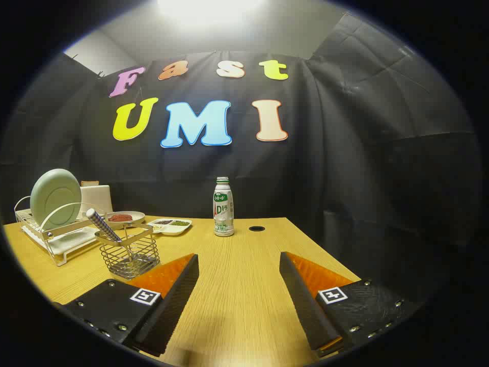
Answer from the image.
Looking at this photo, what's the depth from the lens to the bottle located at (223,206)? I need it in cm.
48.1
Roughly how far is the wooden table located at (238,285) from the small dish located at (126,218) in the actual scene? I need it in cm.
59.3
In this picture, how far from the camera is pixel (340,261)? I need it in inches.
23.4
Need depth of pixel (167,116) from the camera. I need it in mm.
759
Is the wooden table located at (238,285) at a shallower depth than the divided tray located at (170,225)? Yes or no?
Yes
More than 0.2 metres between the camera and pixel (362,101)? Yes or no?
Yes
